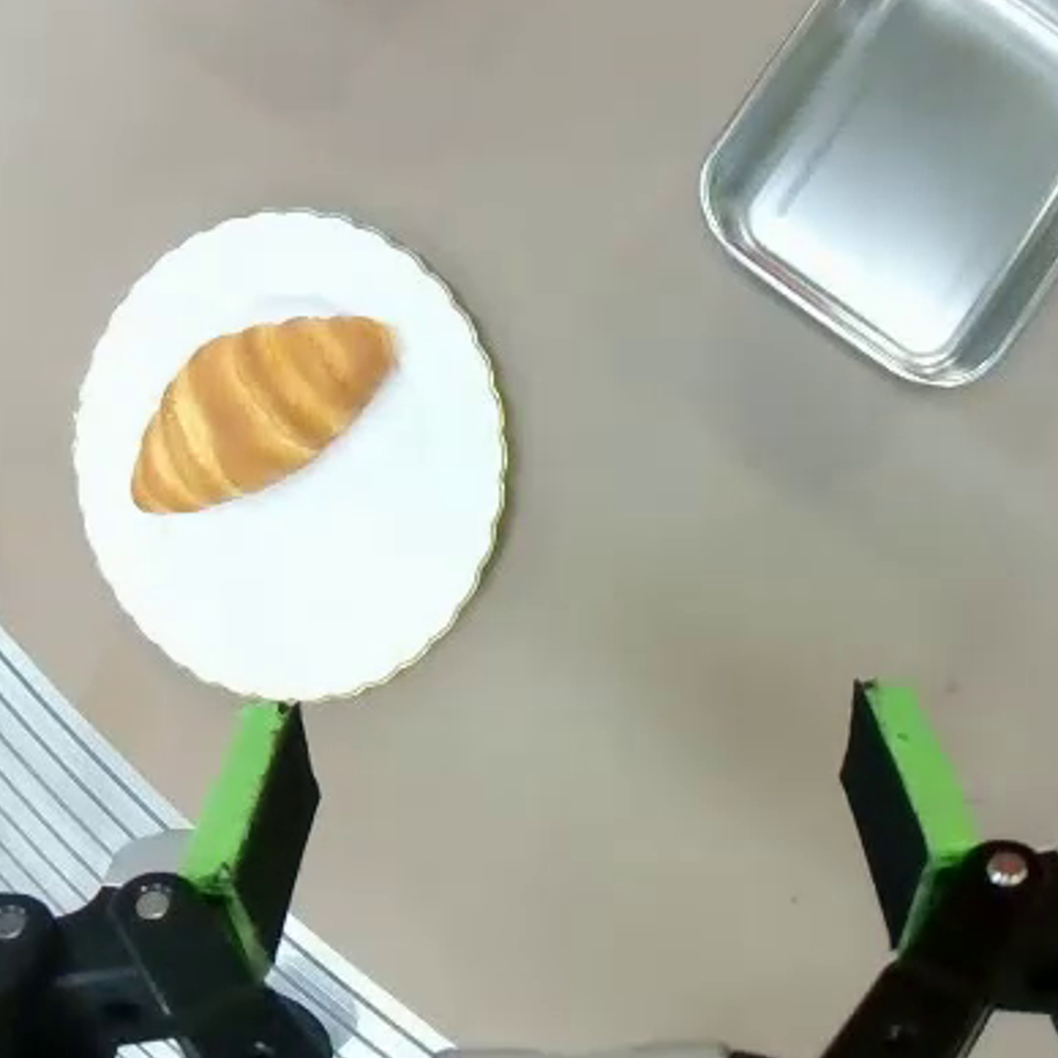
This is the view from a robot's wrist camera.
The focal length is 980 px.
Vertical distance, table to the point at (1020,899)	30.7 centimetres
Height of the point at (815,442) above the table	0.0 centimetres
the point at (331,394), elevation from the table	1.8 centimetres
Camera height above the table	40.2 centimetres
